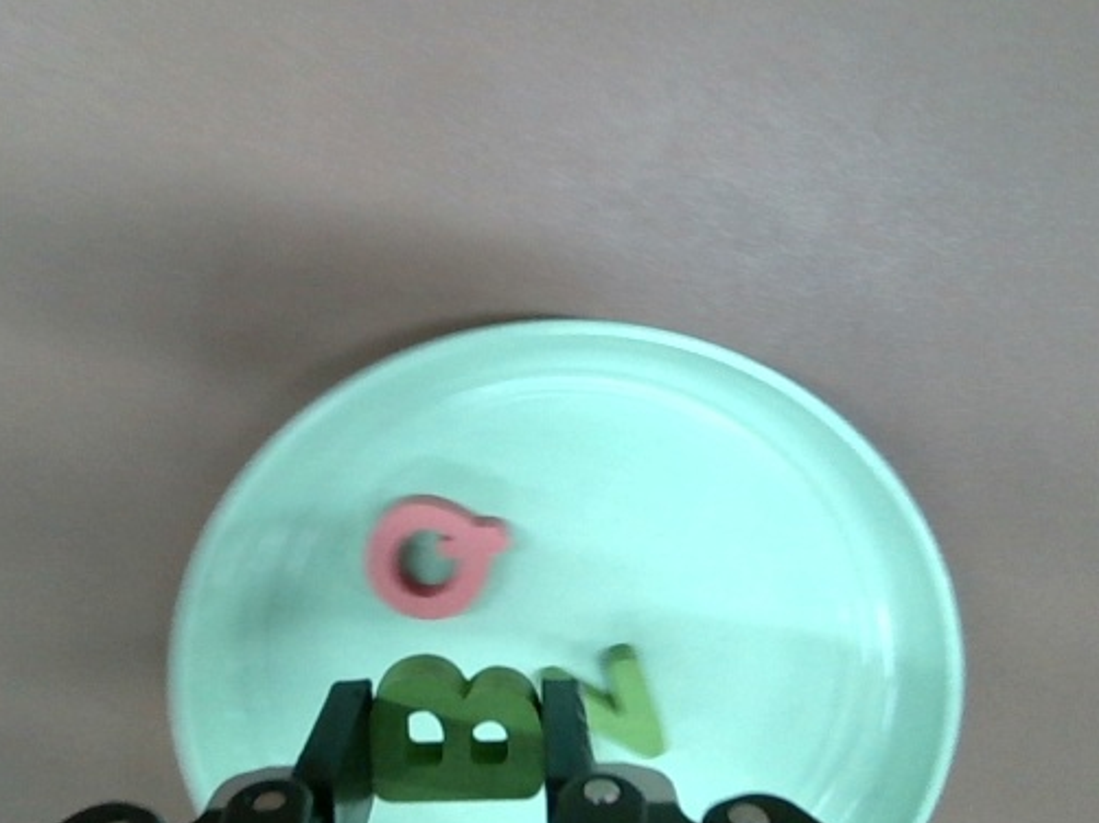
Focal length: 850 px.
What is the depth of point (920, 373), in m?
0.217
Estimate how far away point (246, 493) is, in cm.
20.1
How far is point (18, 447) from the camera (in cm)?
22.6
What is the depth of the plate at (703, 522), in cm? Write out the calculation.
Real size ≈ 18.2 cm
Edges: (200, 544), (955, 614)
Size in the image = √((955 − 200)² + (614 − 544)²) = 758 px
Depth = focal length × real size ÷ size in the image = 850 × 18.2 ÷ 758 = 20.4 cm
